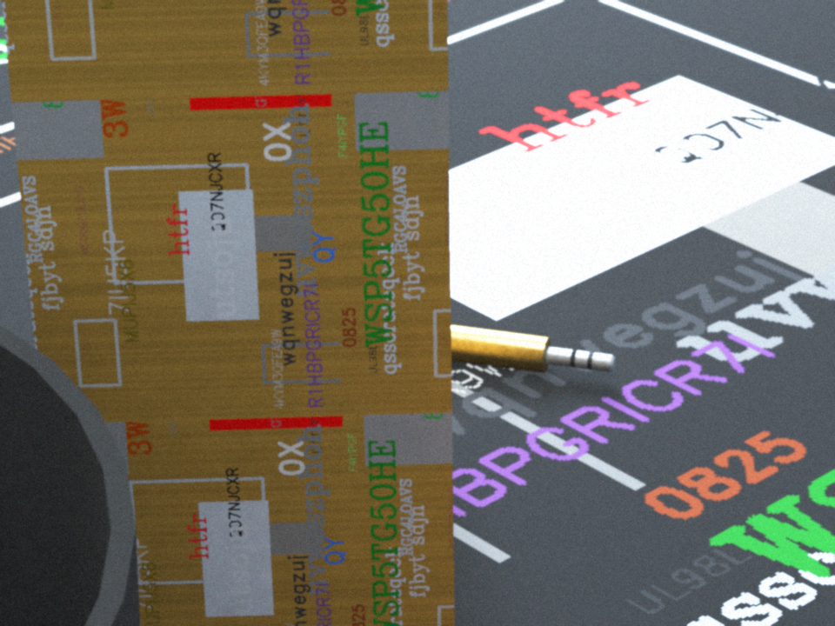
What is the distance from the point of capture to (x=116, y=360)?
16.55 inches

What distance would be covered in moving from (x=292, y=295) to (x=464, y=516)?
10.6 centimetres

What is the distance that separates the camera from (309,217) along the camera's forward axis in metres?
0.41

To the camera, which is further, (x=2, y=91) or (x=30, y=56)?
(x=2, y=91)

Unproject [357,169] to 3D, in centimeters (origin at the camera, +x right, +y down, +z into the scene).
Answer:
(-0.9, -2.1, 40.6)

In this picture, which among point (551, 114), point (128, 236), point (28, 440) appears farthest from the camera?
point (551, 114)

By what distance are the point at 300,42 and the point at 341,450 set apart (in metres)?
0.07

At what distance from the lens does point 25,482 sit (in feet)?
1.25

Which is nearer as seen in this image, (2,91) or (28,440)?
(28,440)

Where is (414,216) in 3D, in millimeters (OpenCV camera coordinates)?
(0, -14, 410)

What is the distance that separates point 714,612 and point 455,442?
73 mm

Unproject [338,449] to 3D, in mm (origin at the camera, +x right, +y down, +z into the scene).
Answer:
(-12, 21, 429)

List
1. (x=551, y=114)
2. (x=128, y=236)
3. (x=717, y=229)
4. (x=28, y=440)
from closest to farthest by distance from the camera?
1. (x=28, y=440)
2. (x=128, y=236)
3. (x=717, y=229)
4. (x=551, y=114)

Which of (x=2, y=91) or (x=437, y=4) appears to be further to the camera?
(x=2, y=91)

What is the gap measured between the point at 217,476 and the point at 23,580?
48 mm

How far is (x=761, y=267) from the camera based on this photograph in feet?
1.95

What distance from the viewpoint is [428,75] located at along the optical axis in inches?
15.71

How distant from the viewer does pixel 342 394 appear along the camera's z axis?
0.42 metres

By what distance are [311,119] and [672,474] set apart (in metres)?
0.15

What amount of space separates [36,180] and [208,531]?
0.07m

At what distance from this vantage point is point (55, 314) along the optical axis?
41.6 cm

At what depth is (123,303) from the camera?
1.364ft

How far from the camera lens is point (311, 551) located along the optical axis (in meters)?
0.44
